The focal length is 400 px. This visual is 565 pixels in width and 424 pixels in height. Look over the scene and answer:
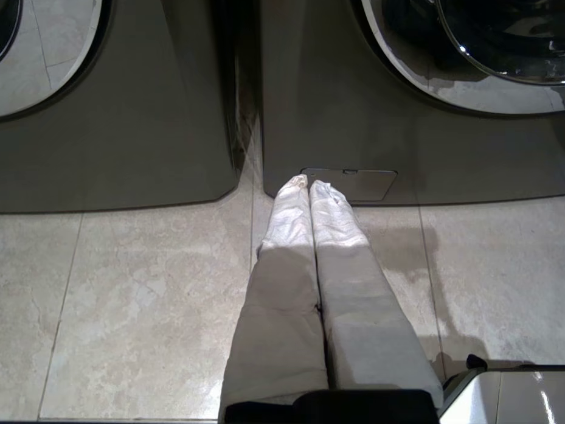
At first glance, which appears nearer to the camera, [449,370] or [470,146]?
[470,146]

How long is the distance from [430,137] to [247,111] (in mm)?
400

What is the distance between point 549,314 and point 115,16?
818 millimetres

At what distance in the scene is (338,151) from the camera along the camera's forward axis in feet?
2.04

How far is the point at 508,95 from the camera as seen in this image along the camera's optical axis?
19.78 inches

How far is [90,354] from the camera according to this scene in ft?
2.19

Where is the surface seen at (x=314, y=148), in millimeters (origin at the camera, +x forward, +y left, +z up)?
(616, -48, 97)

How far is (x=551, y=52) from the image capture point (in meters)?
0.46

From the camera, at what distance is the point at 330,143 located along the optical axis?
1.984 feet

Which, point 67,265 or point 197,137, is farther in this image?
point 67,265

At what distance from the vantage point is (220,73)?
53.1cm

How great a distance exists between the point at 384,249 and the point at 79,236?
58.1cm

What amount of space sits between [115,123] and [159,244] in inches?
11.02

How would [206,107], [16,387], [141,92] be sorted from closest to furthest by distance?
[141,92], [206,107], [16,387]

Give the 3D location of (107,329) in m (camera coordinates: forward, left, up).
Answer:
(0.685, 0.306, -0.204)

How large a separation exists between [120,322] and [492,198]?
0.73 metres

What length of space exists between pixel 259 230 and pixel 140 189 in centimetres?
23.2

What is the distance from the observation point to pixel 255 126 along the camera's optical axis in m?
0.85

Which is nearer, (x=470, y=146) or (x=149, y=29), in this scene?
(x=149, y=29)

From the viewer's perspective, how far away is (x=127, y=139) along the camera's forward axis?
1.897 feet

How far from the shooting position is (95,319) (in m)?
0.69

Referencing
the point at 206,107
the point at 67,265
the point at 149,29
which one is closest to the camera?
the point at 149,29

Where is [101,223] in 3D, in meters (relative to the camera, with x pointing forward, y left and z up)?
(0.765, 0.352, -0.022)
